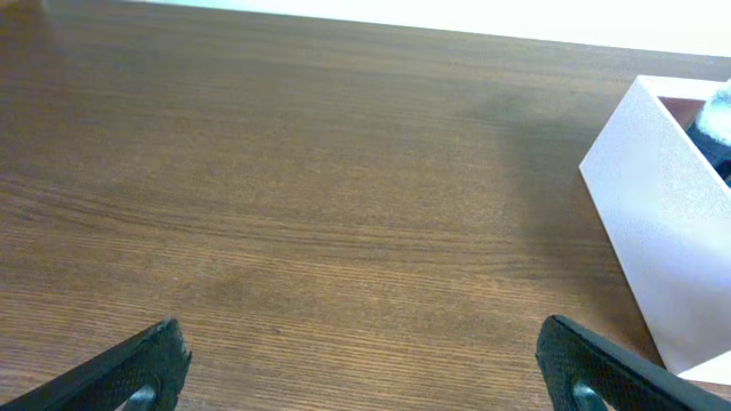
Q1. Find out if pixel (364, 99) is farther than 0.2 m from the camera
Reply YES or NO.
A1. YES

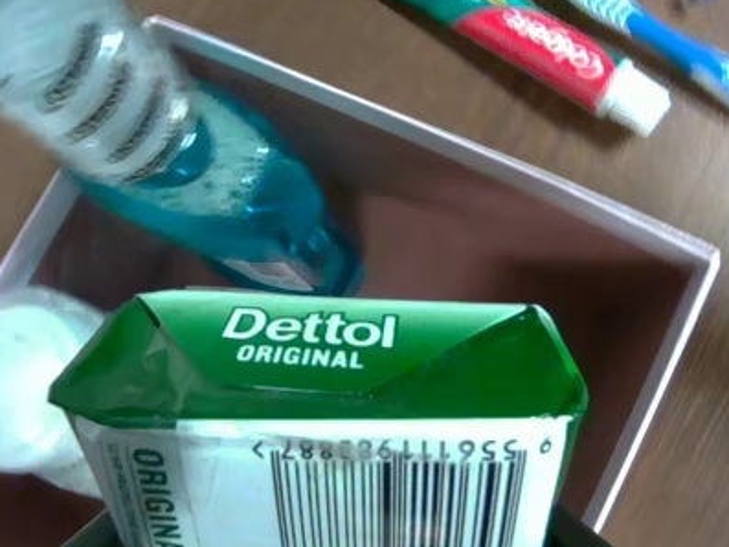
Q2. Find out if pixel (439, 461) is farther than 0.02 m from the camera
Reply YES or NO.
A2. YES

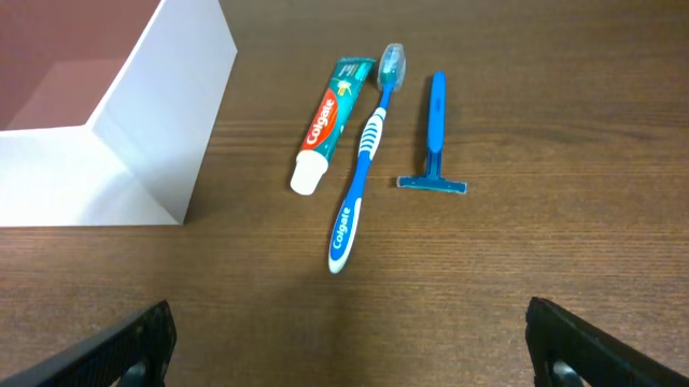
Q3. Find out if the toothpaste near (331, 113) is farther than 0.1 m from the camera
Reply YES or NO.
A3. YES

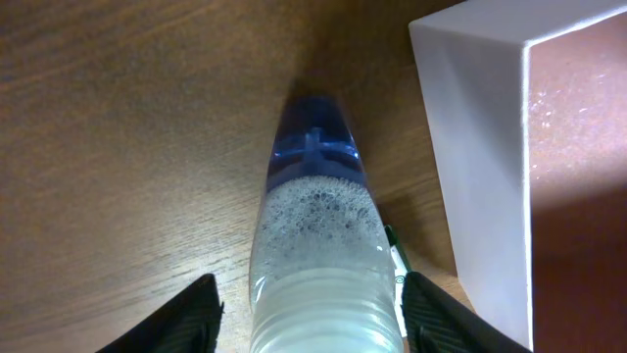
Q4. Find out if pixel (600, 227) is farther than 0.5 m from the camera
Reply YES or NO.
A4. NO

